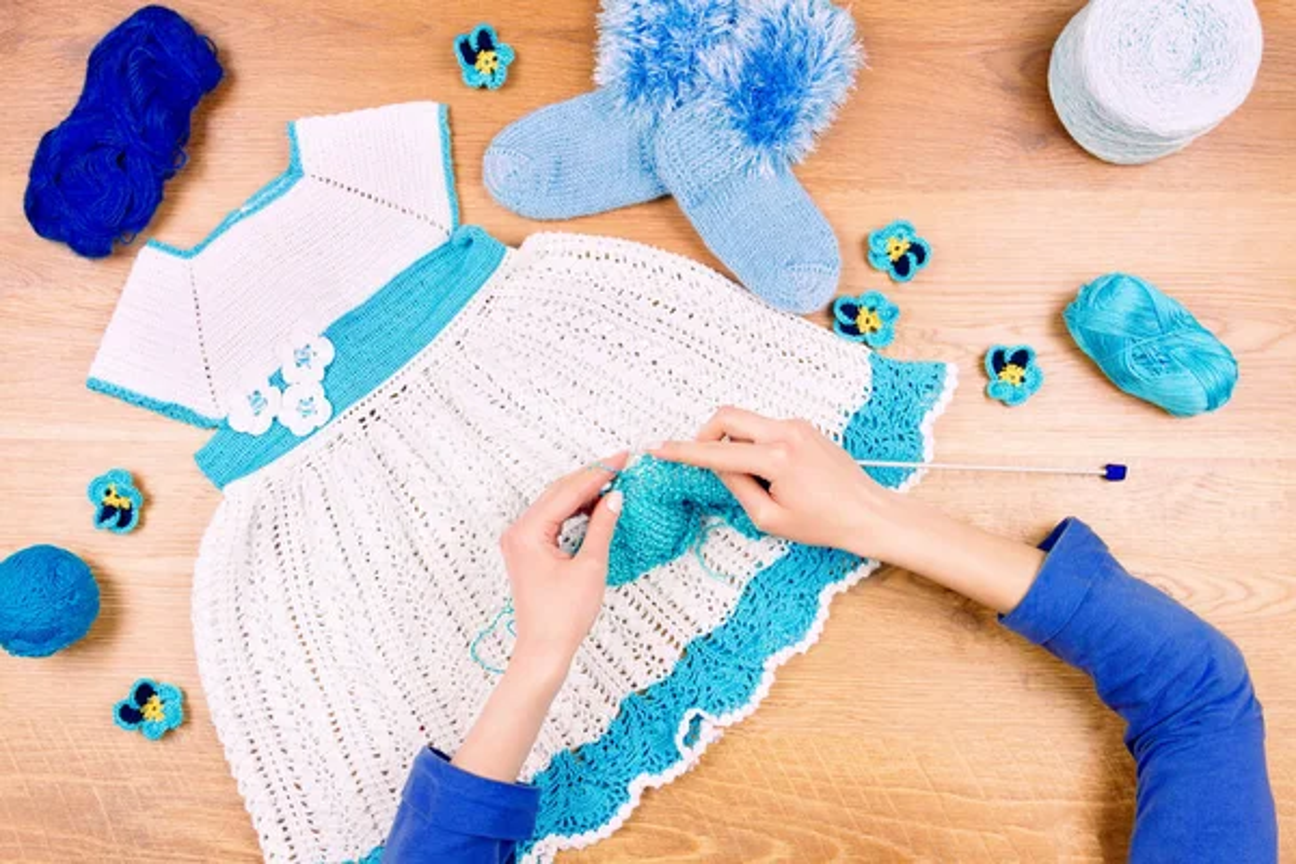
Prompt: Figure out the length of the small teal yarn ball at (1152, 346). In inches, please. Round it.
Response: 5 in

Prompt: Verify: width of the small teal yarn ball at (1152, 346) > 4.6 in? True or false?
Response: false

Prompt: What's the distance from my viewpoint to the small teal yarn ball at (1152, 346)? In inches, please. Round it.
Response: 41 in

